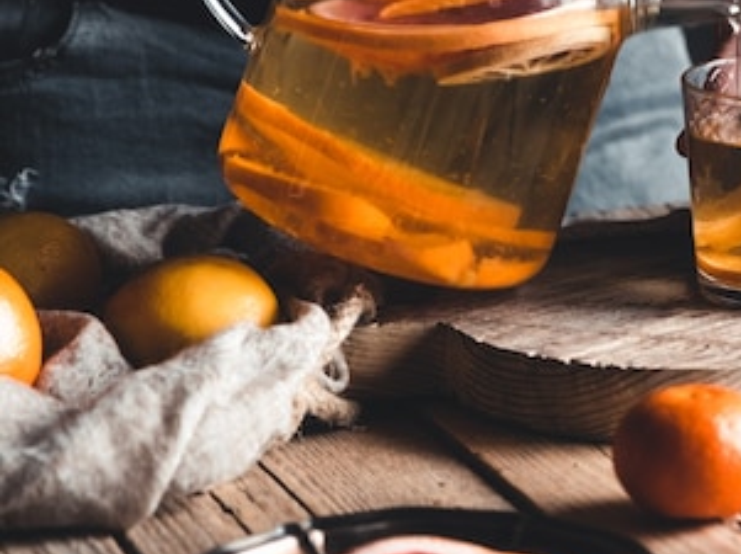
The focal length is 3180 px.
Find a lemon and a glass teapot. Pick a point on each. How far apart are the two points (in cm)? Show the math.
Lemon: pixel (185, 304), depth ≈ 117.3 cm
Glass teapot: pixel (449, 38), depth ≈ 109.0 cm
Offset across the image ≈ 13.4 cm
Depth offset = 117.3 - 109.0 = 8.3 cm
Total distance = sqrt(offset across the image^2 + depth offset^2) = sqrt(13.4^2 + 8.3^2) = 15.8 cm
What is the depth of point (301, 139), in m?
1.12
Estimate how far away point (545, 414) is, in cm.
115.5
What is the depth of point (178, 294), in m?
1.18
